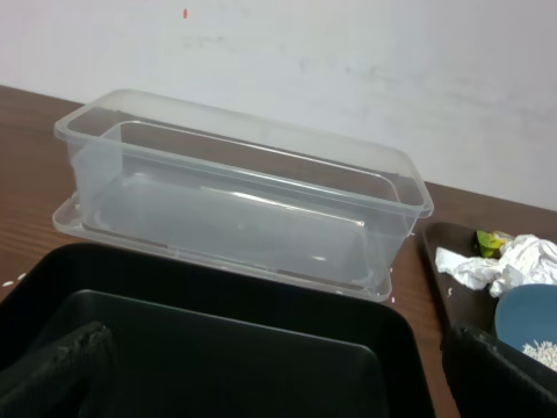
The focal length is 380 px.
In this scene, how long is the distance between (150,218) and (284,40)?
13.08 inches

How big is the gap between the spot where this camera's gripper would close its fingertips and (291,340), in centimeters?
21.0

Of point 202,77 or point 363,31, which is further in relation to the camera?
point 202,77

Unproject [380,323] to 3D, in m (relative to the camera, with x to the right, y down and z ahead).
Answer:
(0.078, 0.088, 0.289)

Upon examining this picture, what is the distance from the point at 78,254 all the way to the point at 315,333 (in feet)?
0.623

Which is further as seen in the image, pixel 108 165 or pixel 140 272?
pixel 108 165

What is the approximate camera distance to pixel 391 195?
377 mm

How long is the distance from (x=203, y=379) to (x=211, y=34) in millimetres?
462

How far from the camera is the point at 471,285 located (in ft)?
1.288

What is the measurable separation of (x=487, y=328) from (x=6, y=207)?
0.473m

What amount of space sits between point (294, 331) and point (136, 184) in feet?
0.604

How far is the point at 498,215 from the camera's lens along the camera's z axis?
56.5cm

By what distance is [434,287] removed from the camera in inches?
15.19

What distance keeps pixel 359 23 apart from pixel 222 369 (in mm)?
466

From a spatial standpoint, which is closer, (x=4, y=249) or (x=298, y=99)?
(x=4, y=249)

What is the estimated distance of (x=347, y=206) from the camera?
311mm

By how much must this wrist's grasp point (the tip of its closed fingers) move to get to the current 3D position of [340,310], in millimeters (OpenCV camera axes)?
(49, 44, 195)

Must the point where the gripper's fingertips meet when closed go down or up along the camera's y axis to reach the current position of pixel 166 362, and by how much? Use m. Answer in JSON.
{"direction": "down", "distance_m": 0.071}

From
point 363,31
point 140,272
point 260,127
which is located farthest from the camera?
point 363,31

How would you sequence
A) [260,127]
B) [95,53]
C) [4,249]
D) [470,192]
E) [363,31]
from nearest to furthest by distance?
[4,249] → [260,127] → [363,31] → [95,53] → [470,192]

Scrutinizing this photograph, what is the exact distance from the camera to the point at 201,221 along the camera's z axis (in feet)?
1.121

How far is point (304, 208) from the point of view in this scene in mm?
318

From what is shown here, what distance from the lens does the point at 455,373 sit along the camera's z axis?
9.0 cm

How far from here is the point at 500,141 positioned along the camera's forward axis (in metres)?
0.577

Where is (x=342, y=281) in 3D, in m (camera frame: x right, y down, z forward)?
(0.061, 0.069, 0.357)

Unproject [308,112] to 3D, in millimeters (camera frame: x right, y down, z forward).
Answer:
(45, -149, 580)

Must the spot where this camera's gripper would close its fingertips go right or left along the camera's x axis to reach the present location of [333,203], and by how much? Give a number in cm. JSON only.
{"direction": "right", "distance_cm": 4.6}
